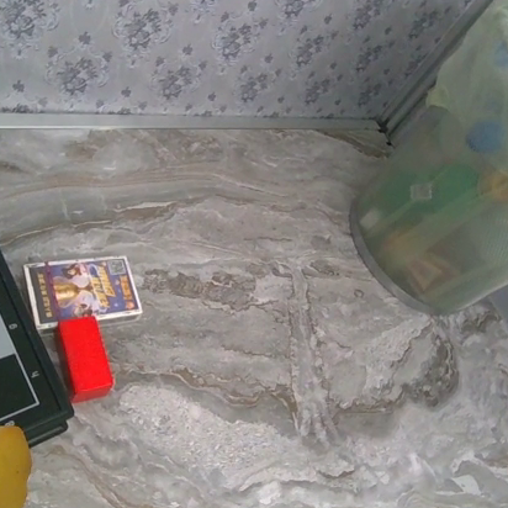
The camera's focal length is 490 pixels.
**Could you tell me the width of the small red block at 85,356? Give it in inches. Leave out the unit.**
1.3

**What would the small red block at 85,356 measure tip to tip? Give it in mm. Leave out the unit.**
64

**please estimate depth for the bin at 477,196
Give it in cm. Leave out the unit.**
45.7

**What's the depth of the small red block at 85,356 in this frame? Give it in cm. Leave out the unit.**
37.1

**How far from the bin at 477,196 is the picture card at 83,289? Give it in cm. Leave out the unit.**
37.0

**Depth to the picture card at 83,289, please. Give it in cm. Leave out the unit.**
41.1

